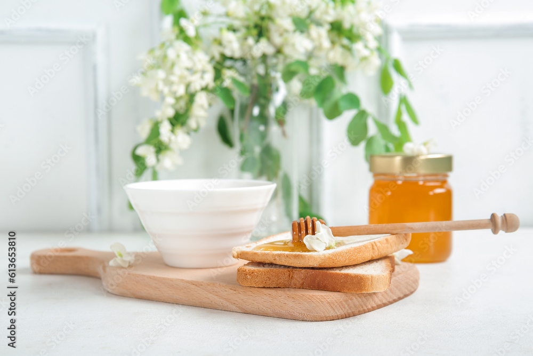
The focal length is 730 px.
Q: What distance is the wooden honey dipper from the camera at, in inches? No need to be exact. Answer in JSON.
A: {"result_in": 20}
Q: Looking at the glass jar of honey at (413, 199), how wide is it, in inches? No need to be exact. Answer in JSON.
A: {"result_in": 3}
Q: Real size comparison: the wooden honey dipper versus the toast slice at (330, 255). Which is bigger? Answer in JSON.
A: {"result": "wooden honey dipper"}
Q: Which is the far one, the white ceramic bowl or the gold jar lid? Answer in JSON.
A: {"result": "gold jar lid"}
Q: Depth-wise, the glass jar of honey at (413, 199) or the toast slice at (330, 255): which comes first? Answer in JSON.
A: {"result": "toast slice"}
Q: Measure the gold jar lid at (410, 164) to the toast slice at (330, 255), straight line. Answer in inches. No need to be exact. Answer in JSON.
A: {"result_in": 6}
